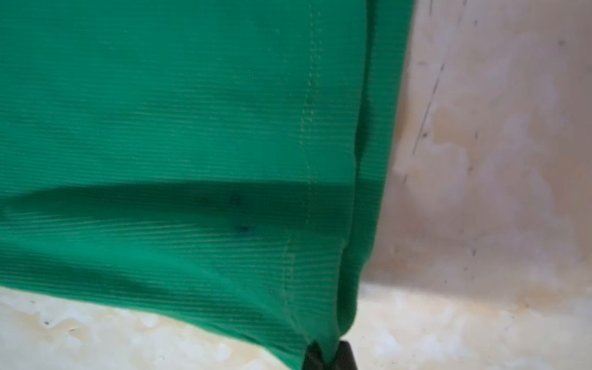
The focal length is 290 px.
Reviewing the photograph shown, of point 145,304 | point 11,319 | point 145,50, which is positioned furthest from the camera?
point 11,319

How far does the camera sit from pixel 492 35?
0.08 m

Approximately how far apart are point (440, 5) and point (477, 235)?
70 mm

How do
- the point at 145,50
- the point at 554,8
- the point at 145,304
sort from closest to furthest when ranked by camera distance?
the point at 554,8 → the point at 145,50 → the point at 145,304

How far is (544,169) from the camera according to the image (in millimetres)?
85

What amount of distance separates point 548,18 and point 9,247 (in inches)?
8.35

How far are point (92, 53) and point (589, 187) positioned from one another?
0.16 meters

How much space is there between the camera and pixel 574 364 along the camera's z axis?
10.3 cm

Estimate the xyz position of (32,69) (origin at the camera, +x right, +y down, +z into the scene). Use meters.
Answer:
(-0.083, -0.034, 0.105)

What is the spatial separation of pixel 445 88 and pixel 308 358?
8.5cm

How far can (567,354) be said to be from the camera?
10.2 centimetres

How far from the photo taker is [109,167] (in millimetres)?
110

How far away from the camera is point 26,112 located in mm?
109

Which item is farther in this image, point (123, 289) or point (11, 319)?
point (11, 319)

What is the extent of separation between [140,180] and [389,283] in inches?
3.89

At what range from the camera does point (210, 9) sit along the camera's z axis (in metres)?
0.09

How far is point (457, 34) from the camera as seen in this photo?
8.0cm

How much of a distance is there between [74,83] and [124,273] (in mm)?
71

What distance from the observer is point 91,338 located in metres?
0.16

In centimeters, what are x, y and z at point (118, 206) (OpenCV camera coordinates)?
(-6.3, 0.8, 11.2)

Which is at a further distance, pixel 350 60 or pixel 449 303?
pixel 449 303

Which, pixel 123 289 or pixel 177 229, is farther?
pixel 123 289

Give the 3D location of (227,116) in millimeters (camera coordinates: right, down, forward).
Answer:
(-21, -20, 95)
